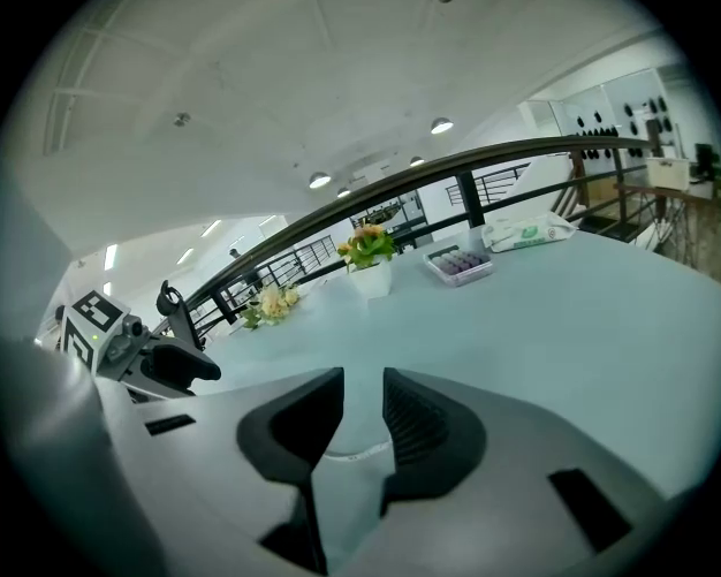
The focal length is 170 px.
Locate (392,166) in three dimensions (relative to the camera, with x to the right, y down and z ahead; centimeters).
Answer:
(104.3, -405.4, 500.5)

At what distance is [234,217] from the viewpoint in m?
2.832

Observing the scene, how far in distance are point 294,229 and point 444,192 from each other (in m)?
6.588

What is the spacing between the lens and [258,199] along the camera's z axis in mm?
3315

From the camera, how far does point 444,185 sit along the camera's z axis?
5303mm

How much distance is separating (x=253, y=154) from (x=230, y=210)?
123.2cm

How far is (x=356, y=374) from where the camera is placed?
0.192 m

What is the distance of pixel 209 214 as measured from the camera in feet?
7.304

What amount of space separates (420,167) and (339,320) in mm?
598

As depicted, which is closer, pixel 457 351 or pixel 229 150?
pixel 457 351

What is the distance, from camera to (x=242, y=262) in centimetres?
74.6

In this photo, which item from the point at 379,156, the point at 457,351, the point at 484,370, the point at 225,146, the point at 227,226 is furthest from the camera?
the point at 379,156

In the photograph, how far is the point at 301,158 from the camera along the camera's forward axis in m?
3.581

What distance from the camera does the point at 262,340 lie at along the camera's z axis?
1.298 ft

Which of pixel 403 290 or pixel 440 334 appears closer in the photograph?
pixel 440 334

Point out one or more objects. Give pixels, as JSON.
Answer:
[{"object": "tape", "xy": [357, 456]}]

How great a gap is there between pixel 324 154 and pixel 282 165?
3.798 feet

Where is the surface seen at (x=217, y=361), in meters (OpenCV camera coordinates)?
(-0.402, 0.205, 0.389)
